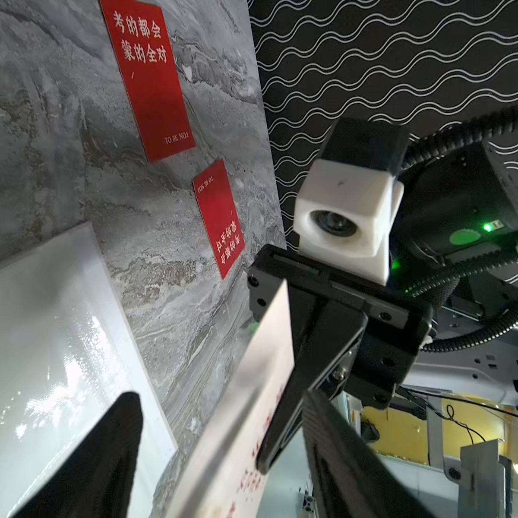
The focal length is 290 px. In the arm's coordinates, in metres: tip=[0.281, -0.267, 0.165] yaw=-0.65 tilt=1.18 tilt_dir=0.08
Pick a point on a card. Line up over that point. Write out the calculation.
Card: at (212, 187)
Spot straight below the gripper: (4, 366)
Offset right in the picture ≈ 0.238 m
Offset up in the picture ≈ 0.184 m
Picture right, in the arm's axes = (cos(yaw), sin(yaw)) = (cos(-0.65), sin(-0.65)) = (0.796, -0.605)
Picture up, in the arm's axes = (-sin(yaw), cos(yaw)) = (0.605, 0.796)
Move = offset right × picture right + offset up × picture up = 0.238 × (0.796, -0.605) + 0.184 × (0.605, 0.796) = (0.301, 0.002) m
New position = tip + move = (0.281, -0.267) + (0.301, 0.002) = (0.582, -0.265) m
Distance to move = √(0.301² + 0.002²) = 0.301 m
Lined up already (within 0.02 m)? 0.301 ≥ 0.02, so no
